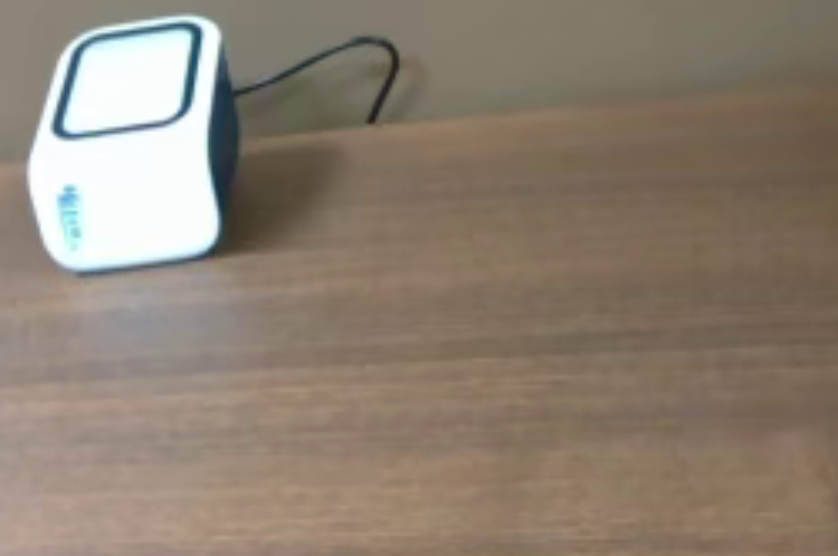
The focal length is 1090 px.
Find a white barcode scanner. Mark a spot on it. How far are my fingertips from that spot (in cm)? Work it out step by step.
Where the fingertips would meet: at (460, 539), depth ≈ 9.5 cm
White barcode scanner: at (142, 128), depth ≈ 52.3 cm
Forward = object depth − fingertip depth = 52.3 − 9.5 = 42.8 cm
Right of the fingertips ≈ -15.4 cm
Down from the fingertips ≈ -4.0 cm
Straight-line distance = √(forward² + right² + down²) = √(42.8² + (-15.4)² + (-4.0)²) = 45.7 cm
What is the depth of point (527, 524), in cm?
34.6
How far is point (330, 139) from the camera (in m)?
0.640
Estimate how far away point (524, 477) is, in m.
0.365
